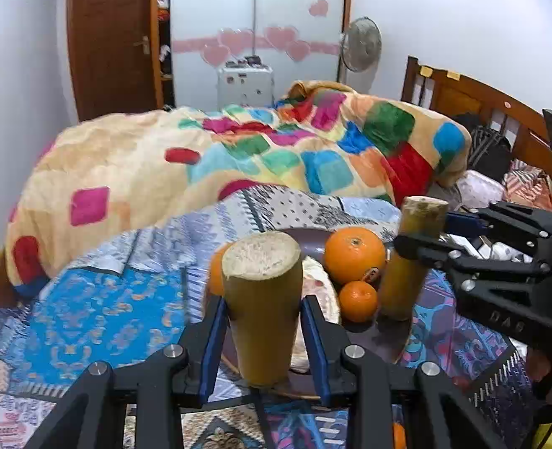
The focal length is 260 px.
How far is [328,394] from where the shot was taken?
2.48 inches

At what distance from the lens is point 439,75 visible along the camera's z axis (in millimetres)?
1087

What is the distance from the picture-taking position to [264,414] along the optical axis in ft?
0.509

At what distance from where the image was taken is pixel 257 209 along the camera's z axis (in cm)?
39.9

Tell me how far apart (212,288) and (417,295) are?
6.69 inches

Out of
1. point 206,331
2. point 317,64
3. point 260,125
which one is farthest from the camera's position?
point 317,64

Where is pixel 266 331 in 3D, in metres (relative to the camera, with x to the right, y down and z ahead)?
(-0.004, 0.050, 0.112)

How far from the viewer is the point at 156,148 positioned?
557mm

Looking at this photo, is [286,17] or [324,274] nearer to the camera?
[324,274]

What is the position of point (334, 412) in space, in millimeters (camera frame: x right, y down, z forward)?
(47, 143, 156)

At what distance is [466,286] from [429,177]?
1.828 ft

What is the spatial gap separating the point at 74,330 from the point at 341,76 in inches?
86.02

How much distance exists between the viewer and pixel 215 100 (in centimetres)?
179.1

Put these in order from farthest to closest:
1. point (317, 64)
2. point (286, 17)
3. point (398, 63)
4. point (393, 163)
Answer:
point (317, 64)
point (286, 17)
point (398, 63)
point (393, 163)

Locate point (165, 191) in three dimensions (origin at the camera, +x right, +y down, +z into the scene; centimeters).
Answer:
(-20.7, -6.4, 45.0)

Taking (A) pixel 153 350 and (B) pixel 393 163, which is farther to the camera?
(B) pixel 393 163

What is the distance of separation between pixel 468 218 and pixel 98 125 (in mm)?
863

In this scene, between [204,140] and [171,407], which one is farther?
[204,140]

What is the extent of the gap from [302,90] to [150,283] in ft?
3.288

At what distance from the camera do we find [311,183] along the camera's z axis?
21.28 inches

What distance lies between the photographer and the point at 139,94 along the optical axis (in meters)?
1.960

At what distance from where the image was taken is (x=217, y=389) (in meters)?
0.170

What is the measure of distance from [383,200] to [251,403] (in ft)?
1.656
